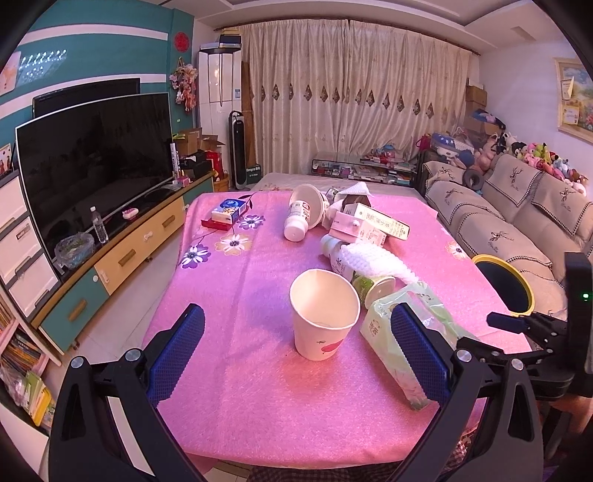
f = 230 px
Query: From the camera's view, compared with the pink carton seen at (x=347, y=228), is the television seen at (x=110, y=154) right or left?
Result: Left
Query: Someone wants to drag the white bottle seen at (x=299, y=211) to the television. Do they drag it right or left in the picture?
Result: Left
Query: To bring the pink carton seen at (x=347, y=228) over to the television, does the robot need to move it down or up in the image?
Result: Up
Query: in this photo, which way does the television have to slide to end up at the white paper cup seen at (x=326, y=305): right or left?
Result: Right
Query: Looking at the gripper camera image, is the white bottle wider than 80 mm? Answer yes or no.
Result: No
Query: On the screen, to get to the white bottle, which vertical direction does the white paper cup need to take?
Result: Up
